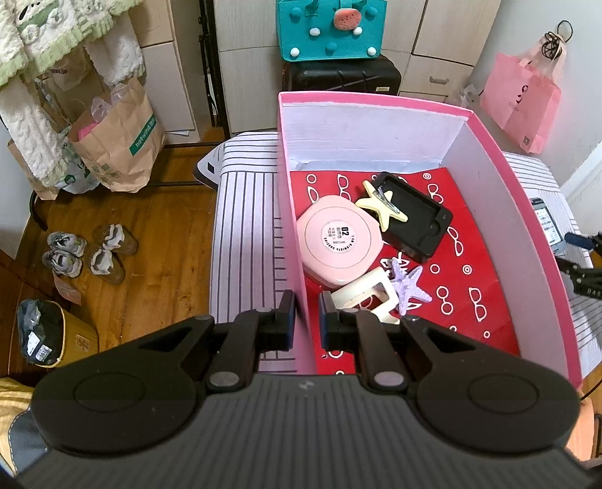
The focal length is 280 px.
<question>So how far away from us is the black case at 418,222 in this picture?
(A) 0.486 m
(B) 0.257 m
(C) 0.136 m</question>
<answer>B</answer>
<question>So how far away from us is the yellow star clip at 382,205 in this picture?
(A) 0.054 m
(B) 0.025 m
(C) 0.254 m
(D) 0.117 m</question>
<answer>C</answer>
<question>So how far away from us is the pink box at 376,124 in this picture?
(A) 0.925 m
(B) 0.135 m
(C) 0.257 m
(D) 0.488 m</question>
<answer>C</answer>
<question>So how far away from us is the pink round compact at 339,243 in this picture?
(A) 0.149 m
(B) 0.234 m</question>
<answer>B</answer>
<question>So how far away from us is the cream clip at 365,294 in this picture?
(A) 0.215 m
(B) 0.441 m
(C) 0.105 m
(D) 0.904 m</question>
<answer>A</answer>
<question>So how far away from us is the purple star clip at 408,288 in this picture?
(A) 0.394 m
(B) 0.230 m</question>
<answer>B</answer>
